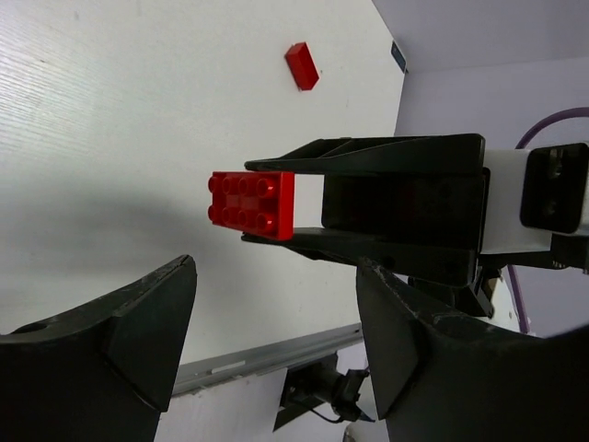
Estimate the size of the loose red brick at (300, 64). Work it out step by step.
True size ≈ 7.0 cm
Edges: (293, 45), (311, 90)
Size in pixels = √((311 − 293)² + (90 − 45)²) = 48 px
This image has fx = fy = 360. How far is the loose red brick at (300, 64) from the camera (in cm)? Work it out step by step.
Distance from the camera = focal length × true size ÷ size in pixels = 360 × 7.0 ÷ 48 = 52.5 cm
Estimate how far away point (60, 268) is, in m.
0.328
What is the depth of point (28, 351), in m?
0.055
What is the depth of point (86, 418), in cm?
7.3
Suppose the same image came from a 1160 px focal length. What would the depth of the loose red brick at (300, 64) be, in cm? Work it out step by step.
Distance from the camera = focal length × true size ÷ size in pixels = 1160 × 7.0 ÷ 48 = 169.2 cm
